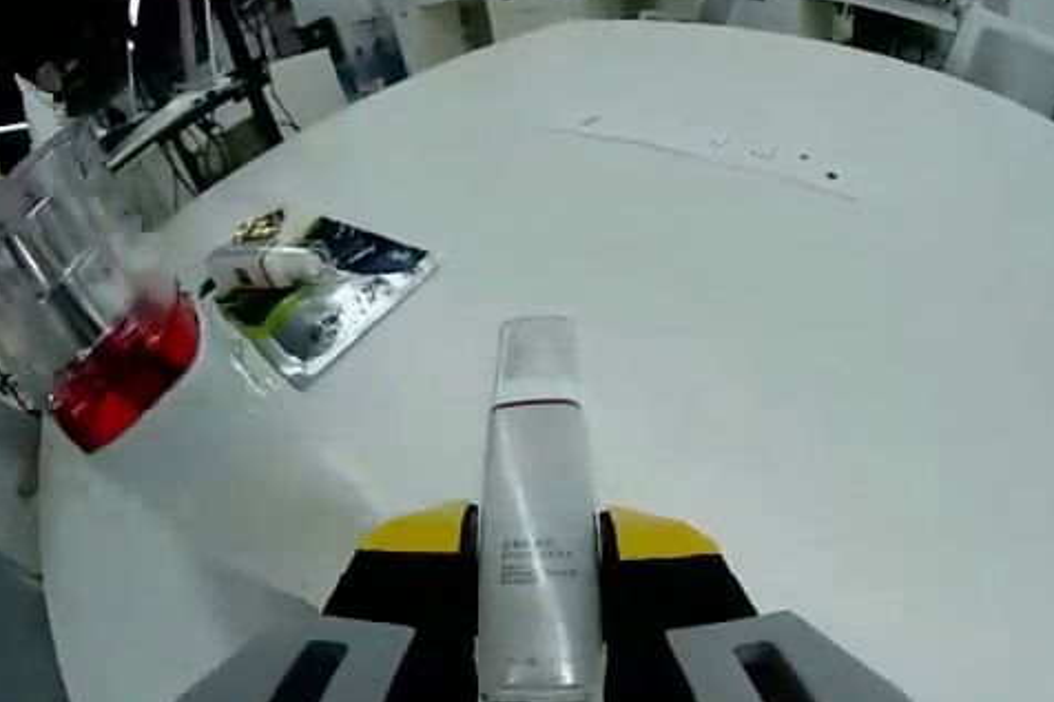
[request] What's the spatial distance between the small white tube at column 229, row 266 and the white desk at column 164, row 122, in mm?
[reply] That's roughly 503 mm.
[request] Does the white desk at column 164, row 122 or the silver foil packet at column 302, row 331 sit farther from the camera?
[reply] That's the white desk.
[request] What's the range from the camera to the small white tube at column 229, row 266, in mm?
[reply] Maybe 295 mm.
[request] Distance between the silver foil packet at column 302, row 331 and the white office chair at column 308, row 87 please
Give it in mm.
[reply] Best guess: 2038 mm.
